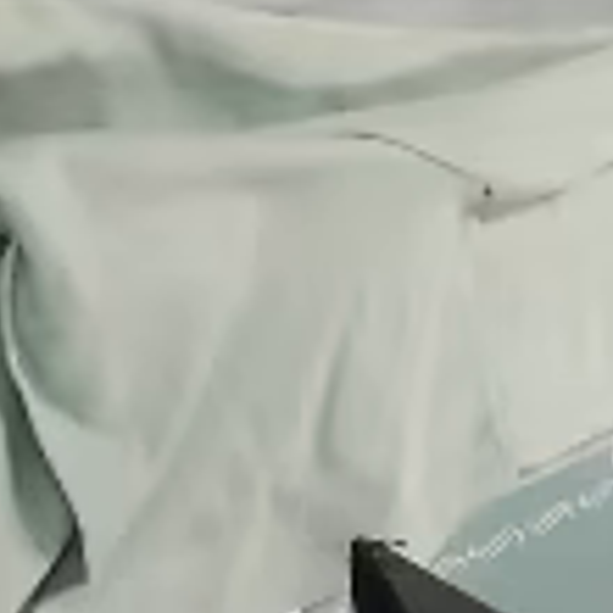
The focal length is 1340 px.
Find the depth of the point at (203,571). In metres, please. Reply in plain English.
Depth: 0.365 m.

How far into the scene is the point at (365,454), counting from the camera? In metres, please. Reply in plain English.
It's about 0.408 m away.

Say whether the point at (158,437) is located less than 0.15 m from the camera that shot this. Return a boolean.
False

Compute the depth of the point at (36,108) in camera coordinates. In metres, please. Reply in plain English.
It's about 0.293 m away.

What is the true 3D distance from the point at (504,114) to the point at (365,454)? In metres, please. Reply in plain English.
It comes to 0.116 m.

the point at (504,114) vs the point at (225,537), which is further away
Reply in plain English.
The point at (504,114), by depth.

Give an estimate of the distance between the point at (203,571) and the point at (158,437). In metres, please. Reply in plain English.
Approximately 0.047 m.

